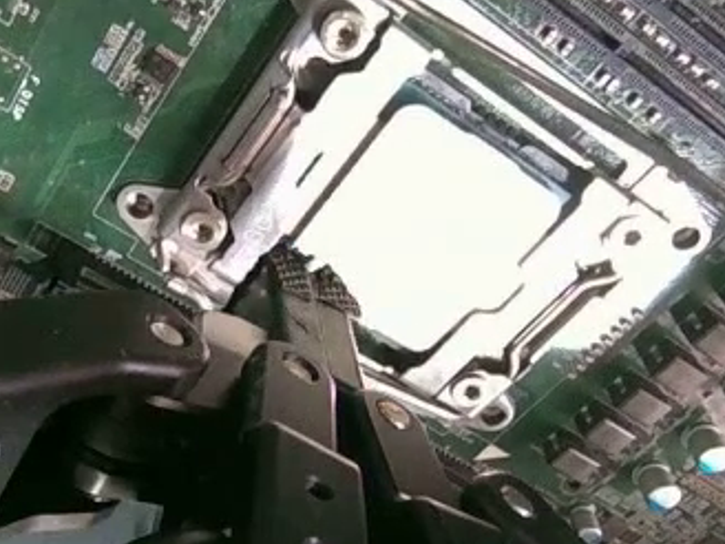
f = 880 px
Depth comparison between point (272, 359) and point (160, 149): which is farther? point (160, 149)
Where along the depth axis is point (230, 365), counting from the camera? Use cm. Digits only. 12.0
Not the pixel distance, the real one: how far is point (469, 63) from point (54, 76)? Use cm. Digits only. 7.6
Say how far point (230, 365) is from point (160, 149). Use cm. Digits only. 6.5
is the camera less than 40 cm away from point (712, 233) yep
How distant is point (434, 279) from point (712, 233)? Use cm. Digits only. 5.6
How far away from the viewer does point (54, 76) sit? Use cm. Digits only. 16.1
